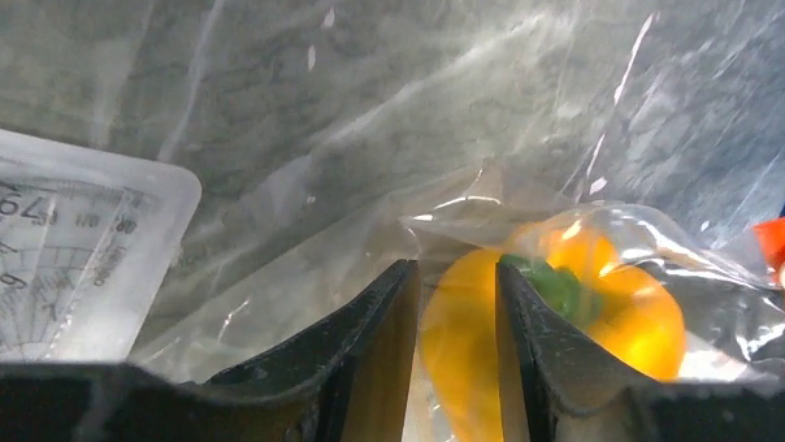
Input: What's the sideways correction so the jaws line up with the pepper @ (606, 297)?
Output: Right by 1.7 inches.
